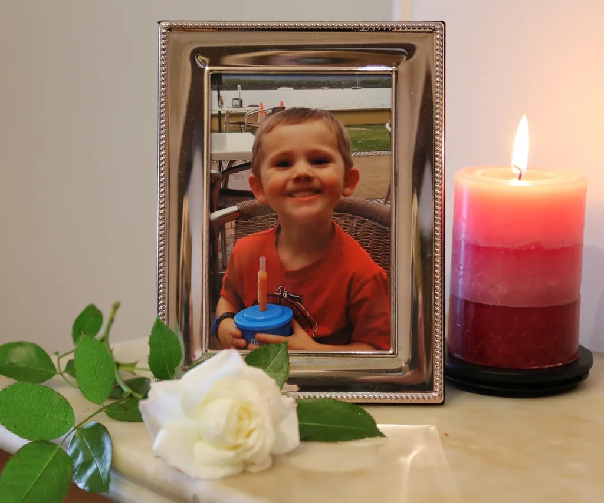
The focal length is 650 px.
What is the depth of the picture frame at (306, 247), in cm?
48.5
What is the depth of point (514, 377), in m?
0.495
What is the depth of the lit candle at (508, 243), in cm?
49.3
